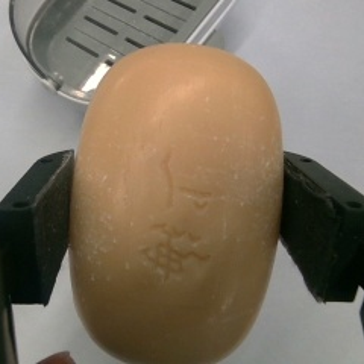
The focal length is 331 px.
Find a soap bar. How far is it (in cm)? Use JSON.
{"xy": [175, 205], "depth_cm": 7.7}
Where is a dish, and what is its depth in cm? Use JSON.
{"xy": [96, 40], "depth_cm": 17.9}
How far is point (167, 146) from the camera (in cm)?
7.9
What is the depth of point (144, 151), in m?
0.079
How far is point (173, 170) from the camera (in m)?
0.078
